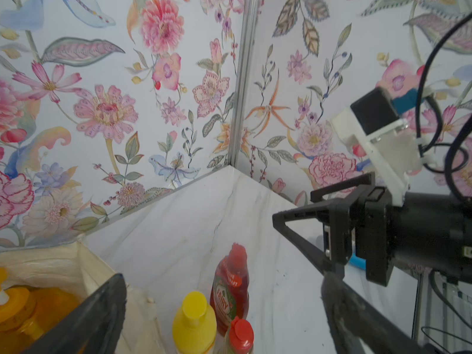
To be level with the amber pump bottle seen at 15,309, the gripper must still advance 6.4 cm.
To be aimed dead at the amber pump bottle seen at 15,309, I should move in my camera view down.
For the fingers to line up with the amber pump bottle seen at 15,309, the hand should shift 22.3 cm left.
